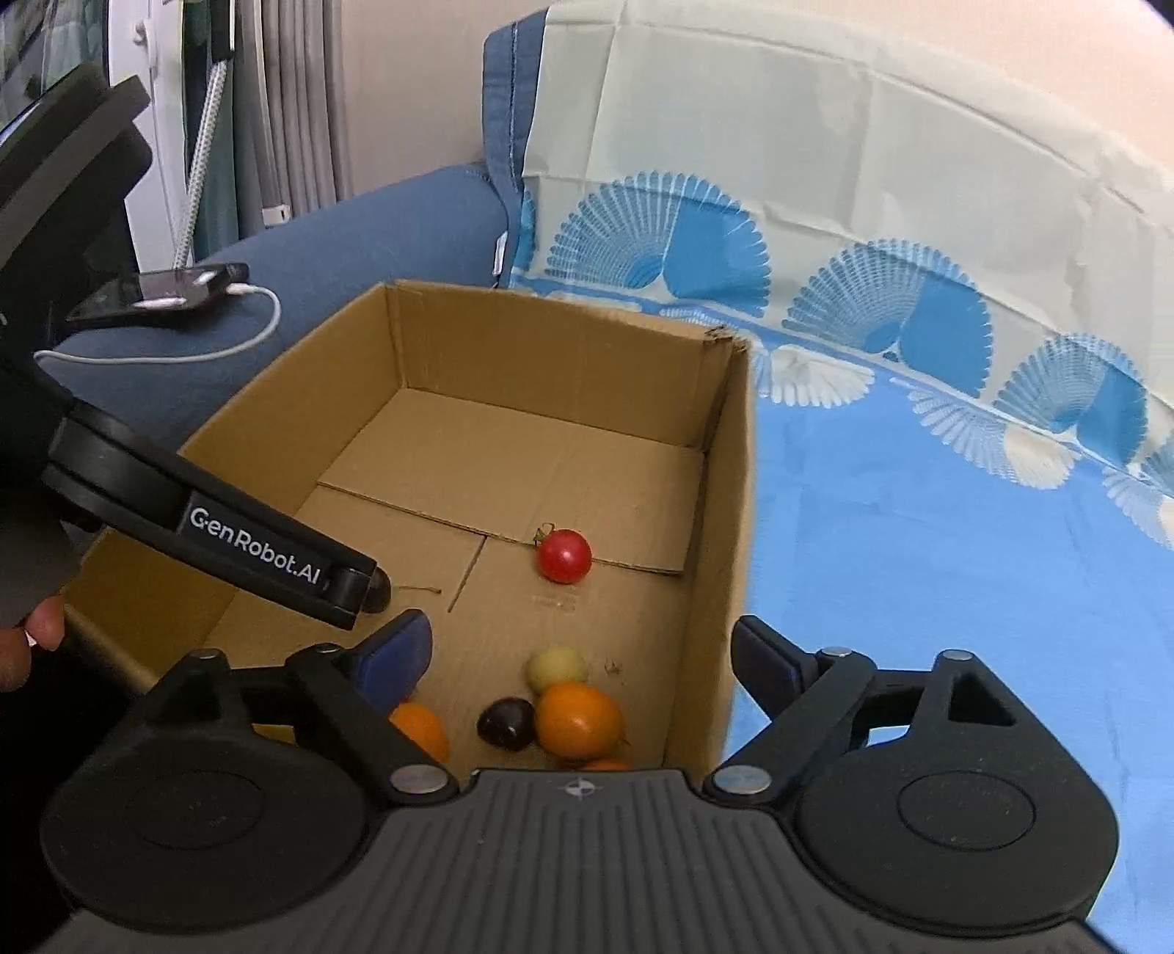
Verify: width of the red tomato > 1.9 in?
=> No
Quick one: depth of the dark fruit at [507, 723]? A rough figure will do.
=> 9 in
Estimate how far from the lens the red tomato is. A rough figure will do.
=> 12 in
